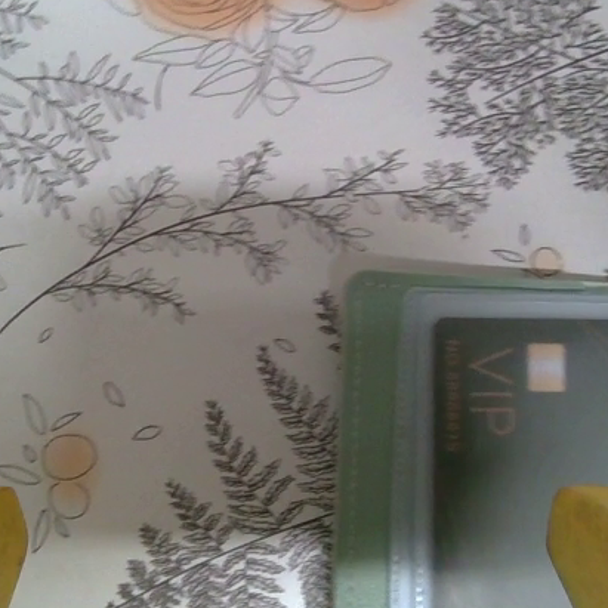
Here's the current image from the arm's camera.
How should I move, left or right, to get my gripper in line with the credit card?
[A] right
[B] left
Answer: [A] right
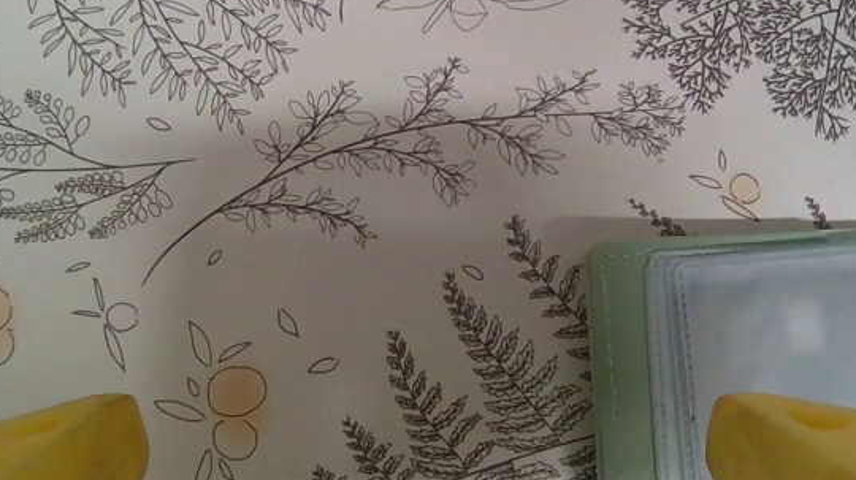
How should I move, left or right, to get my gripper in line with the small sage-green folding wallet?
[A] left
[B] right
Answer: [B] right
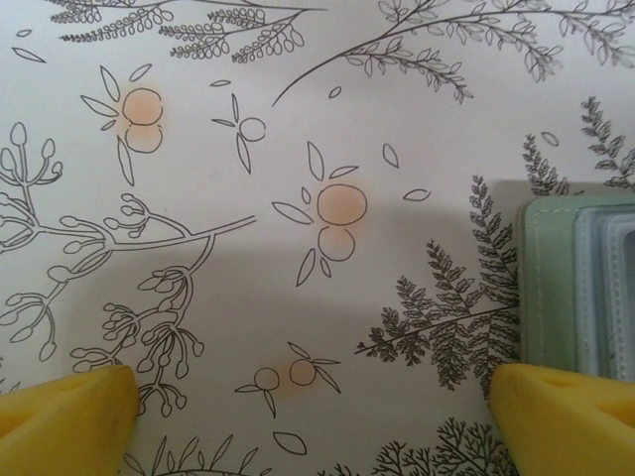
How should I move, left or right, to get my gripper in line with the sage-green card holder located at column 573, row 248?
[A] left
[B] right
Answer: [B] right
